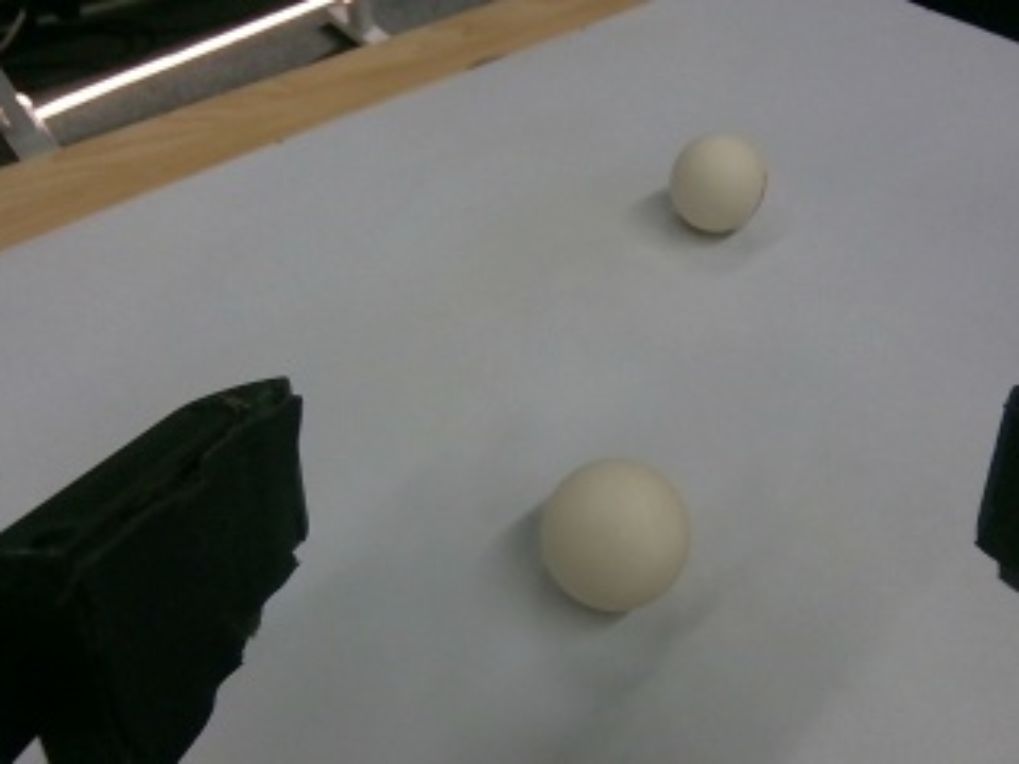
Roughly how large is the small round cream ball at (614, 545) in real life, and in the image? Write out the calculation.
Actual size ≈ 3.9 cm
Edge pixels: (614, 459), (614, 612)
Size in pixels = 612 - 459 = 153 px
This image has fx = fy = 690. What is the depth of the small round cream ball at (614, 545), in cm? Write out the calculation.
Depth = focal length × actual size / size in pixels = 690 × 3.9 / 153 = 17.6 cm
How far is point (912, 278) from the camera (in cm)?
28.9
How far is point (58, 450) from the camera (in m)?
0.217
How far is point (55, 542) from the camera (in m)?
0.056
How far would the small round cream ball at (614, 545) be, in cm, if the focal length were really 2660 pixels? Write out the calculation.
Depth = focal length × actual size / size in pixels = 2660 × 3.9 / 153 = 67.8 cm
